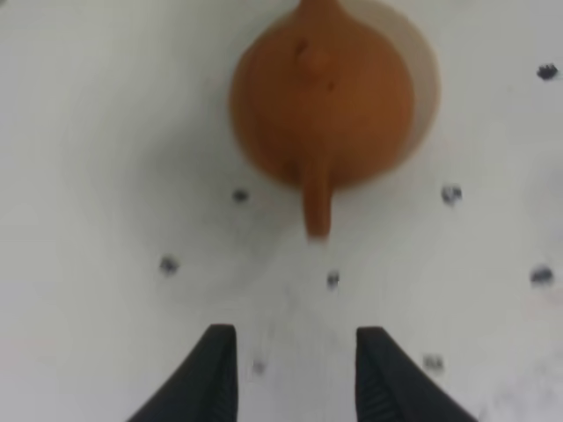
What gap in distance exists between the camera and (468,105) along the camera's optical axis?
11.18 inches

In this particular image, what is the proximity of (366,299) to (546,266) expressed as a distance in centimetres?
8.8

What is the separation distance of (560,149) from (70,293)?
0.27 meters

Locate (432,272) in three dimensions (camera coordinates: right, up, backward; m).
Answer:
(0.077, -0.033, -0.272)

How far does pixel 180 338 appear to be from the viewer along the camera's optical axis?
0.29m

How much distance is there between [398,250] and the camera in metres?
0.28

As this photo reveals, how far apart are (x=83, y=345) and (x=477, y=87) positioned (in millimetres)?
257

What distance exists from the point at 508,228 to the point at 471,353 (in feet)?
0.21

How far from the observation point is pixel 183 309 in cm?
29.5

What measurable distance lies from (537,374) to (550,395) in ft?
0.04

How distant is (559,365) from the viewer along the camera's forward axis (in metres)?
0.26

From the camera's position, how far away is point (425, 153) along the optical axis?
0.28 m

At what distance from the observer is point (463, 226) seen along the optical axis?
27.4cm

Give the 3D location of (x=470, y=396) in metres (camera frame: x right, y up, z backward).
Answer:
(0.091, -0.091, -0.260)

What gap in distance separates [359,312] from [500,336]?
2.67 inches

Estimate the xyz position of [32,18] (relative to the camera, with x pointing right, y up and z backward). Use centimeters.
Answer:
(-15.8, 12.1, -34.6)

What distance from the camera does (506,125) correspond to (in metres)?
0.28

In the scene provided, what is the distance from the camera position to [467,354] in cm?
26.3
